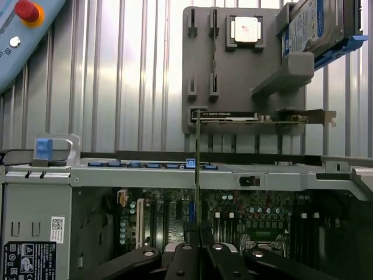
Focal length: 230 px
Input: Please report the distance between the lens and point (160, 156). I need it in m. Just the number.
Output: 0.372
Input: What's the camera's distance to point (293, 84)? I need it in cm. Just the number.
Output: 28.5
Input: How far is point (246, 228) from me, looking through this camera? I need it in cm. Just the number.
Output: 36.7
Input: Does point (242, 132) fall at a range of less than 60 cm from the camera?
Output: Yes
